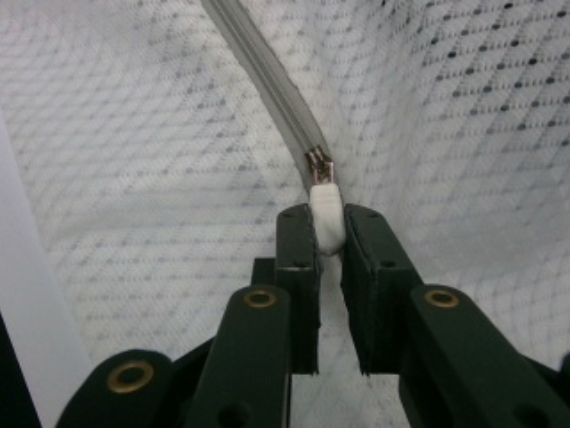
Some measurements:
Input: What's the distance from my viewpoint to the spot at [244, 57]? (Unit: centimeters) Round it. Say it as you would aloud.
Output: Eleven centimetres.
Input: What's the distance from my viewpoint to the spot at [316, 227]? (Unit: centimeters) Round it. Say it as you would aloud.
Output: Nine centimetres.
Input: What's the distance from my viewpoint to the spot at [369, 175]? (Unit: centimeters) Round it. Say it as you would aloud.
Output: Twelve centimetres.
Input: What's the distance from my viewpoint to the spot at [219, 145]? (Unit: centimeters) Round it. Say it as you would aloud.
Output: Twelve centimetres.
